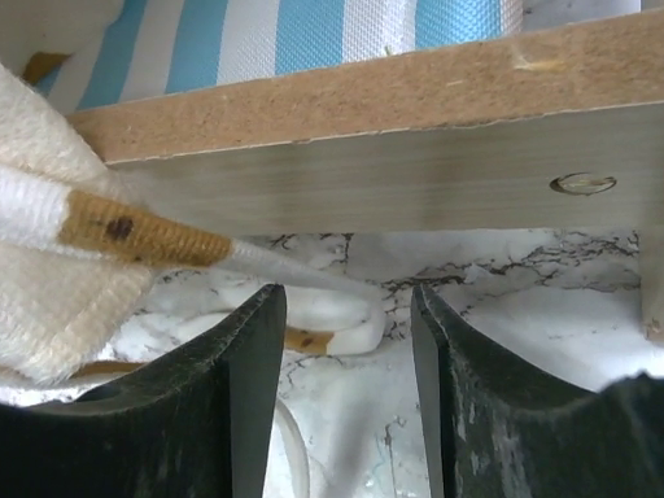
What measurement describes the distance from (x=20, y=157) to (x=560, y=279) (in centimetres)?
15.4

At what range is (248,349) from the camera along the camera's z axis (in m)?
0.113

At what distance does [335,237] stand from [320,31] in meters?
0.106

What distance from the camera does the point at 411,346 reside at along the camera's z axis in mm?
185

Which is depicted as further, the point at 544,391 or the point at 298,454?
the point at 298,454

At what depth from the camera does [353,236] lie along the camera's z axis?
0.208 meters

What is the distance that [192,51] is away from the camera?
0.472ft

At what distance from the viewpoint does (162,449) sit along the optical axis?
69mm

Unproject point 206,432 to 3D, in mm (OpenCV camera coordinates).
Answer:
(-21, 30, 87)

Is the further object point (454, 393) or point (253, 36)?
point (253, 36)

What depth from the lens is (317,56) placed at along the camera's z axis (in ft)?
0.381

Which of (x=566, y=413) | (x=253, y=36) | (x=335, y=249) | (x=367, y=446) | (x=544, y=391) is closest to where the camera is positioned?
(x=566, y=413)

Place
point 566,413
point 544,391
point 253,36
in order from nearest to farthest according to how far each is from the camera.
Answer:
point 566,413 < point 544,391 < point 253,36

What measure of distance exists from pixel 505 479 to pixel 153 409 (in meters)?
0.044

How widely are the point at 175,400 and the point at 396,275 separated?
0.130 meters

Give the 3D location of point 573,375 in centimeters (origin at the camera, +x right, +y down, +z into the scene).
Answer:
(7.7, 4.0, 15.8)

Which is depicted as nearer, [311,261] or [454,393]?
[454,393]

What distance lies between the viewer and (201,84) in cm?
13.8

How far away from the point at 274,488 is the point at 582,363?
0.122 m

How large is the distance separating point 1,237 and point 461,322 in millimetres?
92

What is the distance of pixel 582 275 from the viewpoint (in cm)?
16.4

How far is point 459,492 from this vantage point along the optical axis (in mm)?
81

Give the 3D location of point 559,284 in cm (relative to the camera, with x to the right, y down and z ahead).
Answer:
(7.7, 1.2, 16.7)
